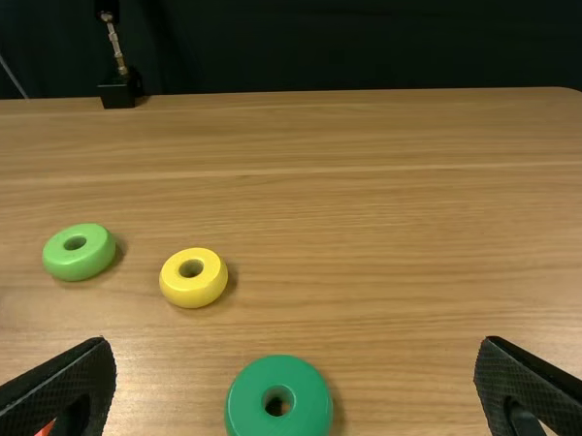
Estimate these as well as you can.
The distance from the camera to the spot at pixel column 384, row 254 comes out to 31 centimeters.
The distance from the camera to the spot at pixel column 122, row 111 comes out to 54 centimeters.
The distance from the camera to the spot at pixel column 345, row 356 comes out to 24 centimeters.
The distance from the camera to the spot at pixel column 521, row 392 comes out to 7 centimeters.
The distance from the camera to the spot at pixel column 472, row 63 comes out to 64 centimeters.
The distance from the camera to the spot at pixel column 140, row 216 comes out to 36 centimeters.
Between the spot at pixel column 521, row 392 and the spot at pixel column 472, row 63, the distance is 69 centimeters.
